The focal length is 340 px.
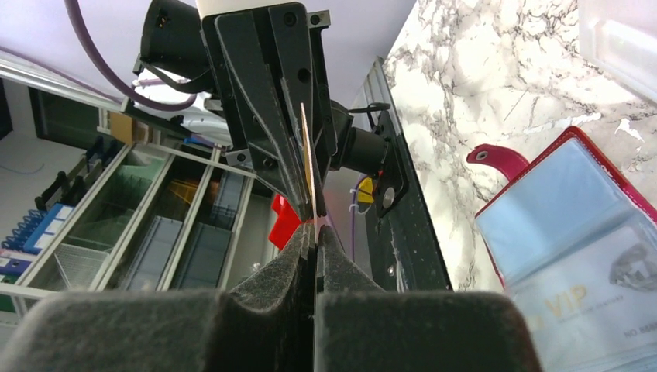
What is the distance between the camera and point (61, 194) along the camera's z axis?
2312 millimetres

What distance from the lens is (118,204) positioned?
2449 mm

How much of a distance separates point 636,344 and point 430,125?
0.305 m

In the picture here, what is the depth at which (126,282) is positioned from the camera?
2.122m

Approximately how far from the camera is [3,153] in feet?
7.620

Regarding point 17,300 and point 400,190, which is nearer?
point 400,190

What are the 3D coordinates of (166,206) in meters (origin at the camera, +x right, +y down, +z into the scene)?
(-1.259, 0.142, 2.563)

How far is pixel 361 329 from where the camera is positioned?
3.1cm

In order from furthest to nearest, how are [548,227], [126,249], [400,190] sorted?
[126,249], [400,190], [548,227]

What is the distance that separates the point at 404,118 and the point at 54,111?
2.925 m

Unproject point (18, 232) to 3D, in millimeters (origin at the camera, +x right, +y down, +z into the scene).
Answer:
(-1892, 272, 2012)

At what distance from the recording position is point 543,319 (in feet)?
0.661

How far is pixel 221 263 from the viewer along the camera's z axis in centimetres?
243.8

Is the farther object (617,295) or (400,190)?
(400,190)

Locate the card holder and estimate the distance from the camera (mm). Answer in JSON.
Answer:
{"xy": [576, 148], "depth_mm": 212}

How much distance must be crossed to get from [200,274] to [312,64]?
2.428 metres

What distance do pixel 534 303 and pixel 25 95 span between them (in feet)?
10.329

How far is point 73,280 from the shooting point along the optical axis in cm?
199.6
